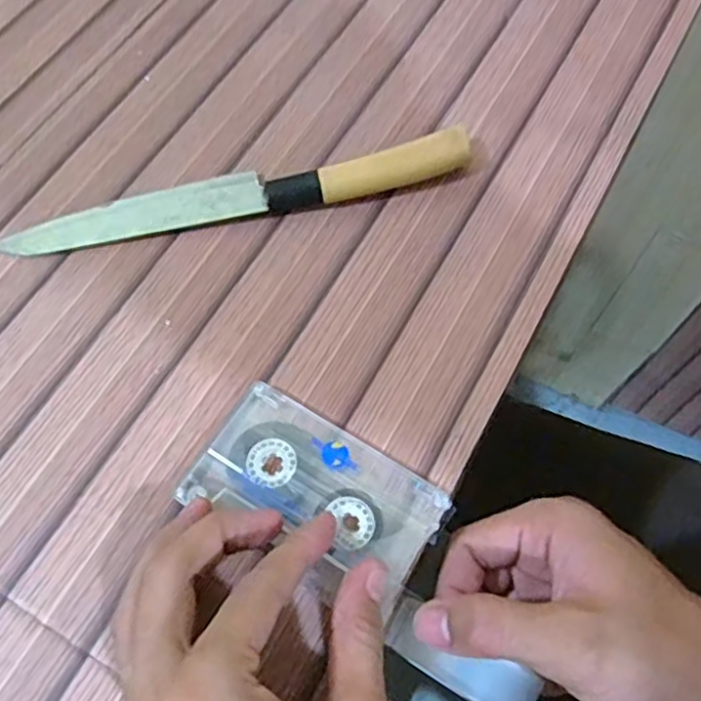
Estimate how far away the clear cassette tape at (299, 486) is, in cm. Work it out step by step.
Endpoints: (212, 440), (416, 564)
True size ≈ 10.2 cm
Apparent size = sqrt((416 - 212)^2 + (564 - 440)^2) = 239 px
Focal length ≈ 690 px
Depth = focal length * true size / apparent size = 690 * 10.2 / 239 = 29.4 cm
